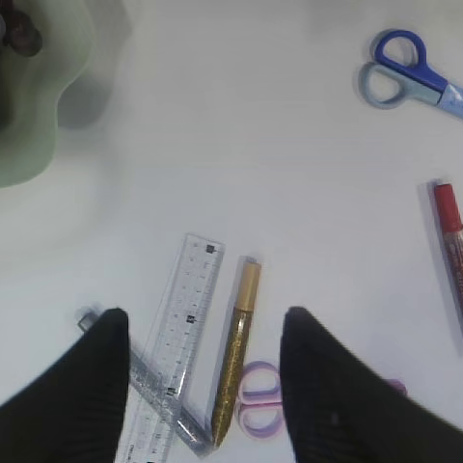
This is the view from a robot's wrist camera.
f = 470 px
With the gripper as reference, the ruler at <183, 338> sits to the left.
Only counting the approach direction, the ruler at <183, 338> is forward of the fingertip plane by 178 millimetres.
